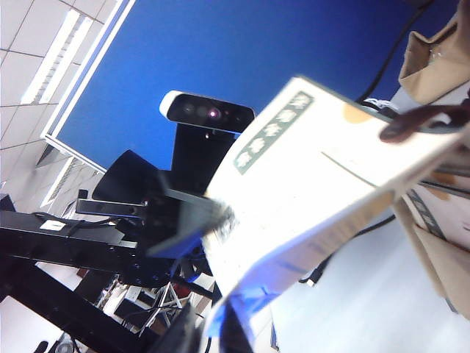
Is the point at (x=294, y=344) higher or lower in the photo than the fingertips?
Lower
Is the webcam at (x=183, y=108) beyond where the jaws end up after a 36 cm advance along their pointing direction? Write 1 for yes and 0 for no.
0
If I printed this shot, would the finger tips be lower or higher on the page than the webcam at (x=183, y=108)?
Lower
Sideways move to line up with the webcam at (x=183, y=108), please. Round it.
Left 4 cm
